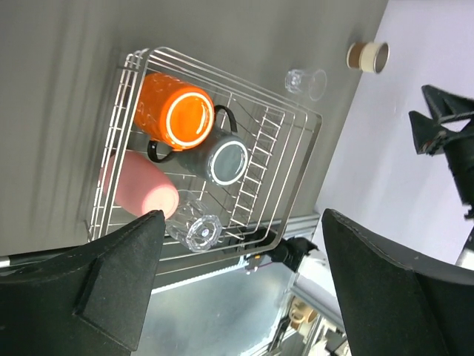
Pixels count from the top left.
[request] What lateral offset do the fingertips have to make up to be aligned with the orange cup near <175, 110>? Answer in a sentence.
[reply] The lateral shift required before the jaws line up with the orange cup near <175, 110> is 82 mm left.
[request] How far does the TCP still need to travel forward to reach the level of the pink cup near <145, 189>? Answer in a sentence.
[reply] Measured along the approach axis, the fingertips are short of the pink cup near <145, 189> by 131 mm.
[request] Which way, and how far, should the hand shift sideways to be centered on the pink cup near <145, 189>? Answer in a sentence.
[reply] Laterally, the pink cup near <145, 189> lies away from the gripper tips by 117 mm left.
